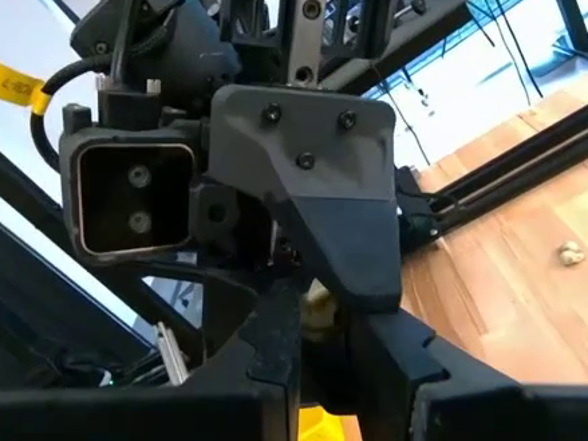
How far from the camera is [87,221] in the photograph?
0.150 m

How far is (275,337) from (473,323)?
0.432 meters

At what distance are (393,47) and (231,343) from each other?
898 mm

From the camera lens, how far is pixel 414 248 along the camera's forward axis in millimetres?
590

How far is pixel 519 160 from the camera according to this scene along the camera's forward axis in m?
0.574

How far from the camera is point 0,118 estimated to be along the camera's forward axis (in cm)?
298.1

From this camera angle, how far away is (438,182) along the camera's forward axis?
666 millimetres

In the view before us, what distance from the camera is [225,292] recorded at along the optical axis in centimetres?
15.2

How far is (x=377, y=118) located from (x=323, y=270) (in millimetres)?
65

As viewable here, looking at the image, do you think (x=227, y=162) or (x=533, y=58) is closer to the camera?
(x=227, y=162)

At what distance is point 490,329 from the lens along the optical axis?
435 mm

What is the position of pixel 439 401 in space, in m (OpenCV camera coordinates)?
(0.018, 0.022, 0.053)

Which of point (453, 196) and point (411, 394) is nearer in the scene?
point (411, 394)

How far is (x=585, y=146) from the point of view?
0.520 meters

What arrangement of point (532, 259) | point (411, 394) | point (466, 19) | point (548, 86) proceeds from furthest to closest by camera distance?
point (548, 86) > point (466, 19) > point (532, 259) > point (411, 394)

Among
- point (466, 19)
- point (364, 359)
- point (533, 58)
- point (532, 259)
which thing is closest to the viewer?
point (364, 359)

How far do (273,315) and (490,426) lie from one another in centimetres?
4.7

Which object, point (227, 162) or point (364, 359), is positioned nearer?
point (364, 359)

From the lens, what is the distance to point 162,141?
0.153m

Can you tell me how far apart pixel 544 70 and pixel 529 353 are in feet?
8.088

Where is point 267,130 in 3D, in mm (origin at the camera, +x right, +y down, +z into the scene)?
(-8, -27, 130)

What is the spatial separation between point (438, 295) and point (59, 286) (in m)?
2.445

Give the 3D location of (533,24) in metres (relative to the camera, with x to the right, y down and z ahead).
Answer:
(1.553, -1.267, 2.812)
